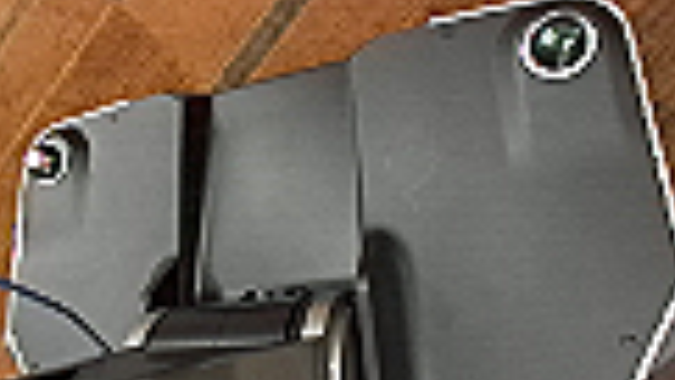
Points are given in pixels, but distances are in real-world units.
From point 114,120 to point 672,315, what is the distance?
0.555m

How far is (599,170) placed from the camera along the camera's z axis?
0.382 meters

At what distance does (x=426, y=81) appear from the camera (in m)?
0.440

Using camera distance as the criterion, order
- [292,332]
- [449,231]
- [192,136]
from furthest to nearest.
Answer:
[192,136]
[449,231]
[292,332]

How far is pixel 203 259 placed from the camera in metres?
0.510

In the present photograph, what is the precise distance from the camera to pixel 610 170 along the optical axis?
379mm

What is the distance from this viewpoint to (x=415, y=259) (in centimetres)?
40.0

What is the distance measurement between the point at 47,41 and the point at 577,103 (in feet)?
3.131

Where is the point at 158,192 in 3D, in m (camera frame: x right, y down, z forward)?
(-0.187, 0.003, 0.524)

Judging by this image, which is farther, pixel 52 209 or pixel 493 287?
pixel 52 209

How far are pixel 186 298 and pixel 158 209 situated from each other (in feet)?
0.321

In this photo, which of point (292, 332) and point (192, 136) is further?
point (192, 136)

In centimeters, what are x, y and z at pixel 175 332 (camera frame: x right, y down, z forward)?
(-11.2, 9.8, 34.1)

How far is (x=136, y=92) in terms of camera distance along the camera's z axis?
0.877m

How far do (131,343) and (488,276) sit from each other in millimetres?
266

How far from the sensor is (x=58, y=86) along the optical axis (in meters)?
0.939

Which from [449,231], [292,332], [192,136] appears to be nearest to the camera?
[292,332]

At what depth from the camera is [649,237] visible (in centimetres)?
36.1

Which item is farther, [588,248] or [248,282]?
[248,282]

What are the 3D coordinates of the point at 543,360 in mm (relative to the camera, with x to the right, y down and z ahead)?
(148, 123, 358)

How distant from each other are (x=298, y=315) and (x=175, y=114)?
0.994ft

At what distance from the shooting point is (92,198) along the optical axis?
0.551 metres

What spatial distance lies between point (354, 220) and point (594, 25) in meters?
0.250
